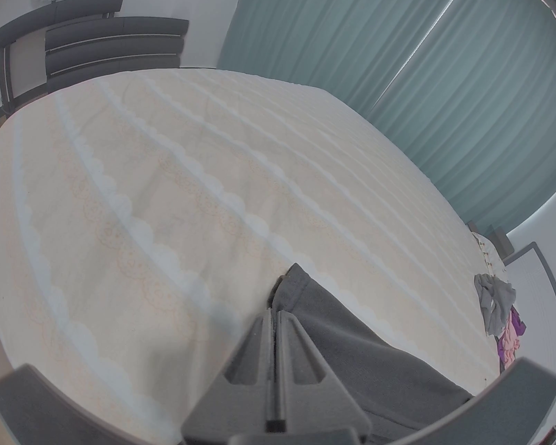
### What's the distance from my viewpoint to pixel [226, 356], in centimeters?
9.3 cm.

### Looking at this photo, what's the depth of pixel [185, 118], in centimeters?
Somewhere near 21.1 cm.

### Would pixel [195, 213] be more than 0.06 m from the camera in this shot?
Yes

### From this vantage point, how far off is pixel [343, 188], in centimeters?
That's 26.7 cm.

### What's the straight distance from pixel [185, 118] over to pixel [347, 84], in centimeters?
Roughly 145.3 cm in a straight line.

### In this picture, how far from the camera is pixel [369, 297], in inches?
About 6.7 in.

